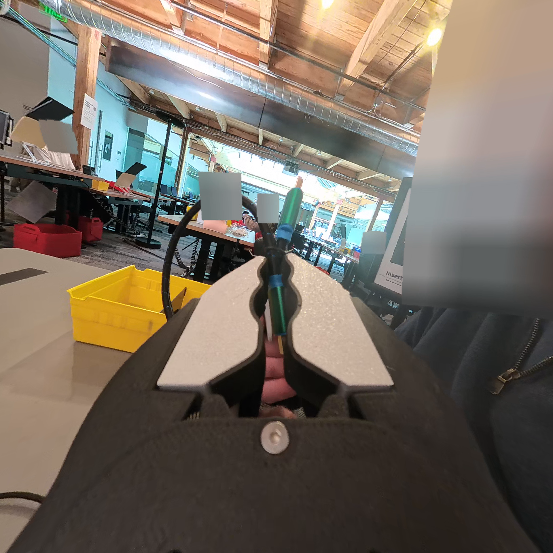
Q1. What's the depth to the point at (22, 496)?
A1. 8.7 inches

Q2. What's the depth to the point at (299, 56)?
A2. 109.1 inches

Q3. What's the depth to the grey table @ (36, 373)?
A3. 13.8 inches

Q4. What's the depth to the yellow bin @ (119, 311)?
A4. 16.2 inches

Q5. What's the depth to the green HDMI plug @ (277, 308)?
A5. 4.9 inches

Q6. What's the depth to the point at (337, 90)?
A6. 139.1 inches

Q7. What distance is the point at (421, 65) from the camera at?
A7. 119.2 inches

